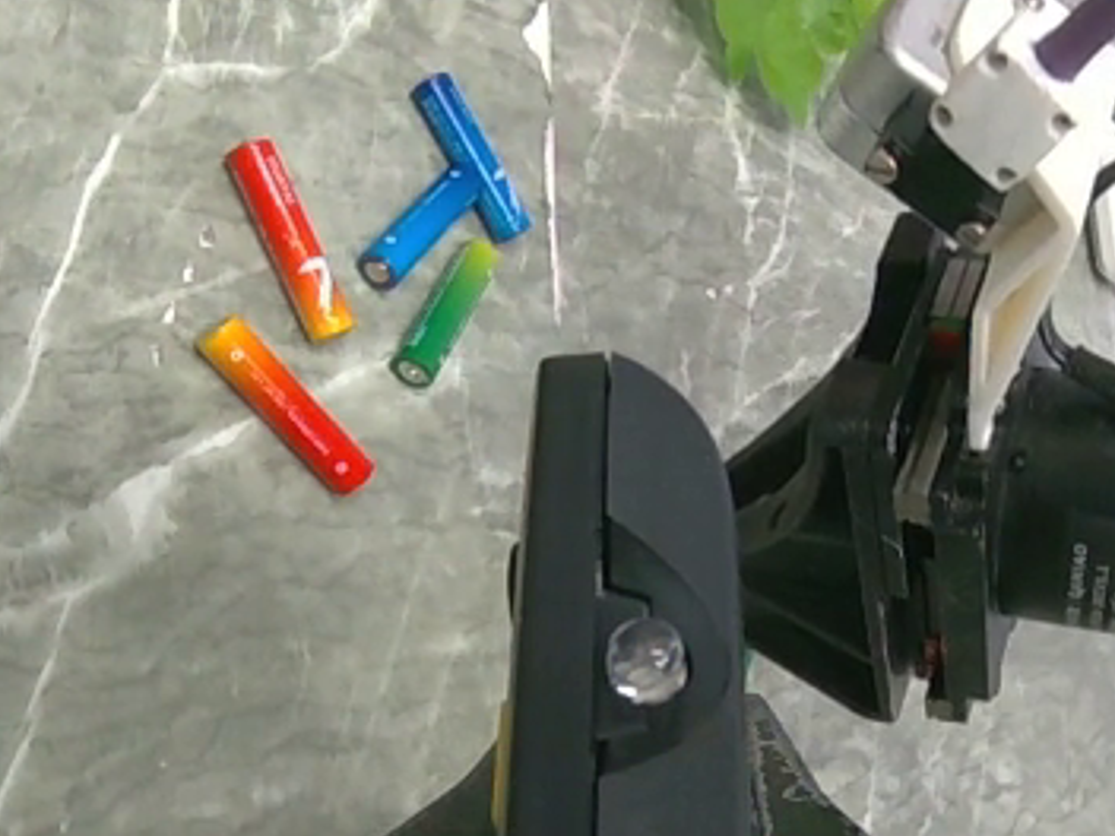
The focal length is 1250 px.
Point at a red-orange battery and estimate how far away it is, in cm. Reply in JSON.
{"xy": [258, 172], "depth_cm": 26.0}
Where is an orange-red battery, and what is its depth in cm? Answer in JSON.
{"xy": [235, 353], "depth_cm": 24.9}
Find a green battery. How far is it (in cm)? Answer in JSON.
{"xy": [426, 346], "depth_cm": 28.8}
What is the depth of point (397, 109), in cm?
30.5
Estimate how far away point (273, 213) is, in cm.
26.2
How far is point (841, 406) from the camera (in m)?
0.241
